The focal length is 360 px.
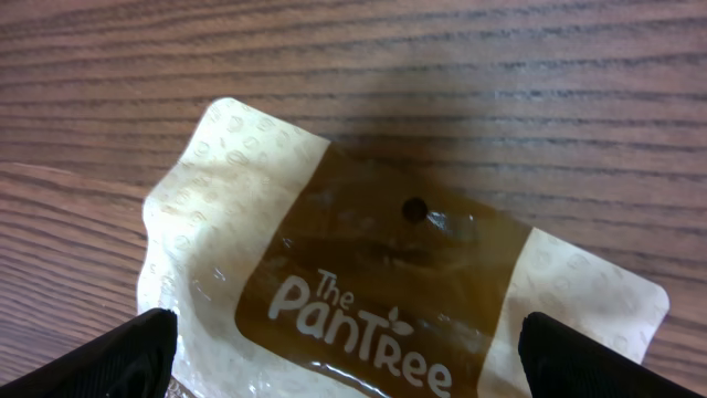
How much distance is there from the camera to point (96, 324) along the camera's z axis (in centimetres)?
15.1

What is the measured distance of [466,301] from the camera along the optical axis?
0.332ft

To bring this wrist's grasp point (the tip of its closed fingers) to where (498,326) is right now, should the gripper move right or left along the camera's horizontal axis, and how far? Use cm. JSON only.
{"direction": "right", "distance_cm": 4.2}

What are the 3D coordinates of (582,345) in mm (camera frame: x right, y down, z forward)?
(47, 30, 72)

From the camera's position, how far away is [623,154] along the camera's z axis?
0.103 meters

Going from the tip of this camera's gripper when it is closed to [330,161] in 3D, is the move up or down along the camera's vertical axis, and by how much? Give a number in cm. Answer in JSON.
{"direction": "up", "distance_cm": 4.6}

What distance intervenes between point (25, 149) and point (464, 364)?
186 mm

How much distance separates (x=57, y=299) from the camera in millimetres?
154

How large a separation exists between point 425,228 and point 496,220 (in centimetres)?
2.3

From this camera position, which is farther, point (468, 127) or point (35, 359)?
point (35, 359)

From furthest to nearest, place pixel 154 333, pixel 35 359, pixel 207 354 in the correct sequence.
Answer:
pixel 35 359 > pixel 207 354 > pixel 154 333

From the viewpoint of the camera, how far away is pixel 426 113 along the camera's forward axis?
0.113m

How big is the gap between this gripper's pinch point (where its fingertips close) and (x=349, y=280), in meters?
0.013

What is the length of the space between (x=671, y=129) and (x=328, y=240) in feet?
0.334

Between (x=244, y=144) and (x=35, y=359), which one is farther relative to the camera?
(x=35, y=359)

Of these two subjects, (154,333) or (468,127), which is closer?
(154,333)

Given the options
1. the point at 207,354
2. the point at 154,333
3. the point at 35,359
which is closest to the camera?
the point at 154,333

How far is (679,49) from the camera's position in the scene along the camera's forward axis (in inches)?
3.83

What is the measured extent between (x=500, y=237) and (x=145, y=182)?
130mm

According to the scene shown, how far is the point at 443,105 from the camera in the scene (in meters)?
0.112

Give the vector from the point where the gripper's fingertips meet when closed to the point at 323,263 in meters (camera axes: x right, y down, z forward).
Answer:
(-0.008, -0.016, 0.008)

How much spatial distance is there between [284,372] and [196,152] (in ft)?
0.250

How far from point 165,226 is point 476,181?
9.8 centimetres

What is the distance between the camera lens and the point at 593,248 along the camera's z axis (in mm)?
108

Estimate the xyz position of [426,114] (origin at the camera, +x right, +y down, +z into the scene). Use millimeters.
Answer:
(24, -26, 113)

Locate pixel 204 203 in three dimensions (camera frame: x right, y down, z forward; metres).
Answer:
(-0.044, 0.002, 0.109)

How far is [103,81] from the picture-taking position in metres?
0.137
